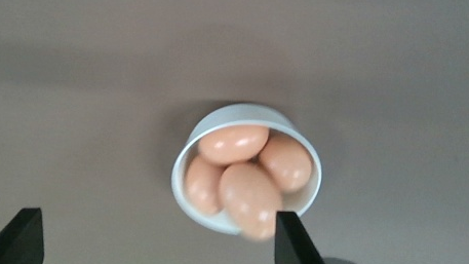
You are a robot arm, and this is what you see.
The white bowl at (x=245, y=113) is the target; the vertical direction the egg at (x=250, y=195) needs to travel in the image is up.
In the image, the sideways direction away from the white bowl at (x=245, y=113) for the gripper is left.
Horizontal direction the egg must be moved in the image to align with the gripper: left.
